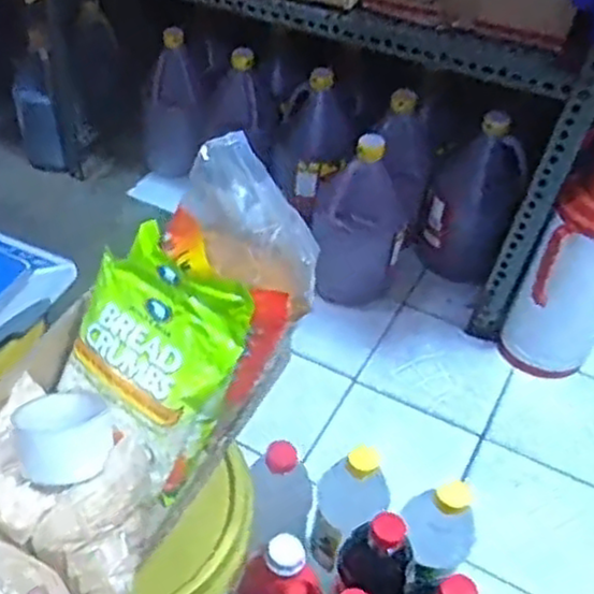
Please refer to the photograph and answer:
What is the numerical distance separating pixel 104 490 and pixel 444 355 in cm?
81.4

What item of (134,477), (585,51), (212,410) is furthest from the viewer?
(585,51)

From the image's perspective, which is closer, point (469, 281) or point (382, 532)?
point (382, 532)

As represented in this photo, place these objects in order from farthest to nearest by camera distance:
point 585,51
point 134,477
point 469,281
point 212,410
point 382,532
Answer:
point 469,281
point 585,51
point 382,532
point 212,410
point 134,477

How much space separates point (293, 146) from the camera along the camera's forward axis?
58.19 inches

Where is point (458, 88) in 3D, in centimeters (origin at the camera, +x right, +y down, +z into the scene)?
(23.8, -32.2, 125.2)

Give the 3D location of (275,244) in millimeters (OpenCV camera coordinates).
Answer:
(-23, -46, 675)

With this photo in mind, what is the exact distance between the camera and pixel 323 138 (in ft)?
4.573

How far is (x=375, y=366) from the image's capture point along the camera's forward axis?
1.256 metres

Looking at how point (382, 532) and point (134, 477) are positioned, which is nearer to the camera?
point (134, 477)

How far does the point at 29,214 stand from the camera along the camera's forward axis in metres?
1.520

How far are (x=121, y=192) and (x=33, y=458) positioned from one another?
39.84 inches

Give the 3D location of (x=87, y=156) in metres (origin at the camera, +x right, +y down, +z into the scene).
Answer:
(-0.441, -0.294, 1.533)

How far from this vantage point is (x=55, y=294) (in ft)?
2.863

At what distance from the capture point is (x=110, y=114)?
1.618 m

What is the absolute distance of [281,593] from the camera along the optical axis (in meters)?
0.817

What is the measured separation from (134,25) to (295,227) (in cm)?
106.7

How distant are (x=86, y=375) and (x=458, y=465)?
707 millimetres

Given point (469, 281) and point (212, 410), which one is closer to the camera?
point (212, 410)

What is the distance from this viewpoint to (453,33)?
1.049 meters

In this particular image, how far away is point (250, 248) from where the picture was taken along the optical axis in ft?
2.292

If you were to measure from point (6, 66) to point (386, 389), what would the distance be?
1029mm

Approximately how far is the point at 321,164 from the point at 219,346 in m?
0.840
